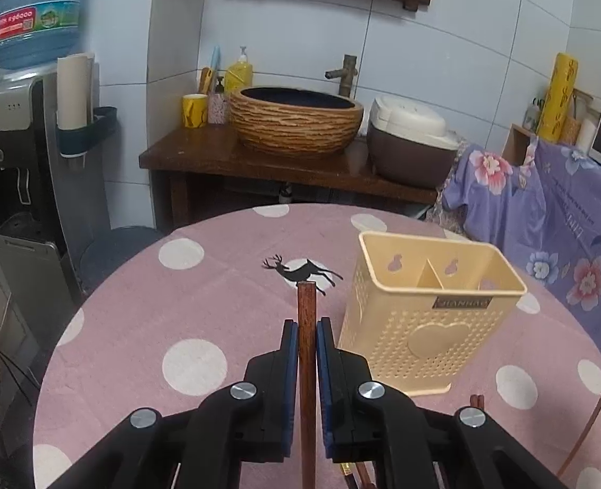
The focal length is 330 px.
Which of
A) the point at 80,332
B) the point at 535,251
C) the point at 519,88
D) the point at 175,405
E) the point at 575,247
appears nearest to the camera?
the point at 175,405

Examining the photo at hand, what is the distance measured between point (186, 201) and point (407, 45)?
3.069ft

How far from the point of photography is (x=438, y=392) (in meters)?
0.304

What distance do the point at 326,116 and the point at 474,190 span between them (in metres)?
0.433

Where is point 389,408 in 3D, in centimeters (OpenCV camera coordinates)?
(2.0, 3.7, 6.5)

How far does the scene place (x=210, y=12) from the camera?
3.017ft

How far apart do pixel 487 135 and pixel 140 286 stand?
1.346 metres

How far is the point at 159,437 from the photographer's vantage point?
5.7 centimetres

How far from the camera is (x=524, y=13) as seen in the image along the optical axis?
811mm

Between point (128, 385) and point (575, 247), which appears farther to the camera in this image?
point (575, 247)

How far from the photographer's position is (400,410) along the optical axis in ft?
0.208

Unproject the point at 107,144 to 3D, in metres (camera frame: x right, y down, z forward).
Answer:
(-0.571, -0.293, 0.801)

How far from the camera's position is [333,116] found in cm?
75.3

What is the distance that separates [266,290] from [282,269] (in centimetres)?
4.9

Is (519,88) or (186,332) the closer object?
(186,332)

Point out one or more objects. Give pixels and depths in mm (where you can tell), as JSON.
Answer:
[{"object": "pink polka-dot round table", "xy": [201, 314], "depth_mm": 367}, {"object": "water dispenser", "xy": [21, 166]}, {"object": "rice cooker", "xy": [407, 145], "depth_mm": 707}, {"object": "cream plastic utensil holder", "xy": [428, 309], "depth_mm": 221}, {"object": "wooden counter", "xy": [286, 161], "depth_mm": 806}, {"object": "brown wooden chopstick", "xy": [305, 367]}]

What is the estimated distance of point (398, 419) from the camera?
0.200 feet

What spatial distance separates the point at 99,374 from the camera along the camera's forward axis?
270 millimetres
